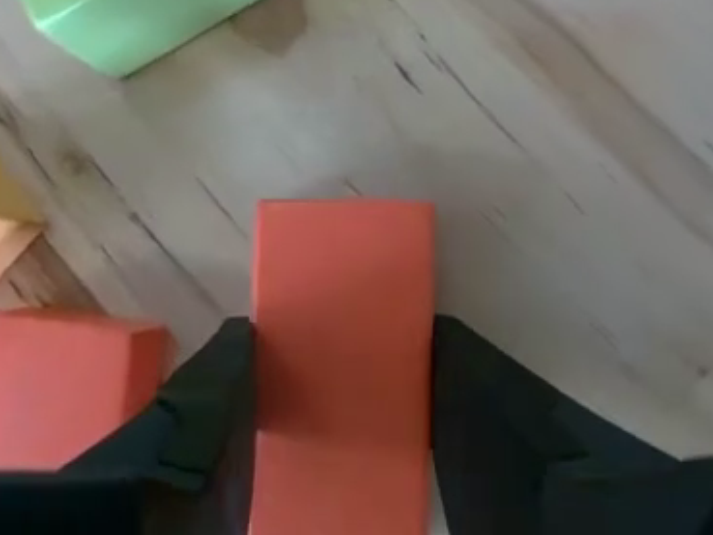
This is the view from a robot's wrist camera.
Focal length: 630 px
- the red oblong block seen at <339, 354> vs the point at <217, 445> nearer: the point at <217, 445>
- sensor-to-point at <524, 335> distance: 10.9 cm
- camera depth of the point at <225, 12>: 10.9 cm
- sensor-to-point at <416, 288> distance: 10.1 cm
- the red oblong block seen at <339, 354> to the point at <217, 445> dist: 3.7 cm
- the point at <20, 20> → the point at <225, 12> length: 4.3 cm
- distance from camera to the point at <66, 82>: 11.4 cm
